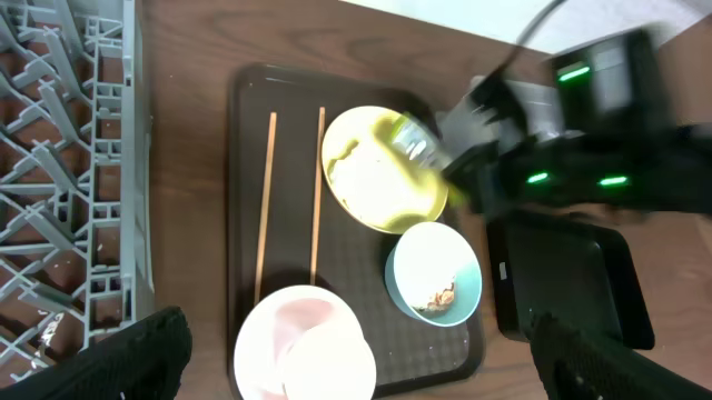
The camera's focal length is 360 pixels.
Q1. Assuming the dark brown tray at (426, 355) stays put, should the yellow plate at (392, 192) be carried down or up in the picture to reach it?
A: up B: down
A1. B: down

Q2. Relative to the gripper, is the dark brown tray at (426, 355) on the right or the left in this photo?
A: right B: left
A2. A: right

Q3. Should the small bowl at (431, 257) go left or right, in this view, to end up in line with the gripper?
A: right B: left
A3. B: left

